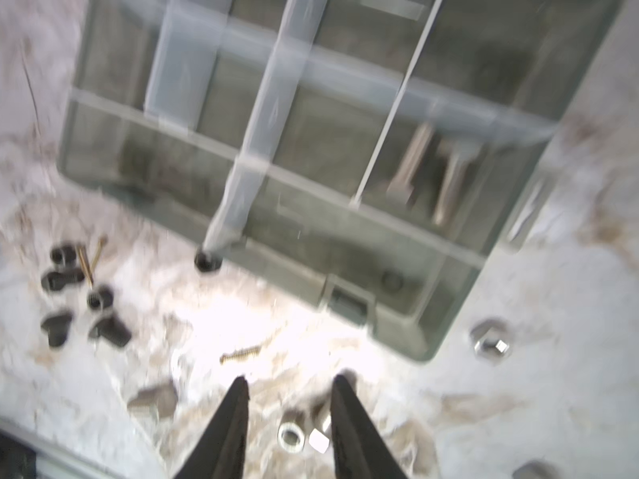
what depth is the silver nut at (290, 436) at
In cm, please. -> 23.5 centimeters
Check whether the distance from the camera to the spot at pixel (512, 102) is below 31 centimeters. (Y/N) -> Y
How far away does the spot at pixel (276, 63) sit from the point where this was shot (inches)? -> 6.2 inches
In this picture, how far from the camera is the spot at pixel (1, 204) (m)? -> 0.262 meters
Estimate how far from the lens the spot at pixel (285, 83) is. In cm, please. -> 18.0 centimeters
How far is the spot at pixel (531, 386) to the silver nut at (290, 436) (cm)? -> 18.7 centimeters
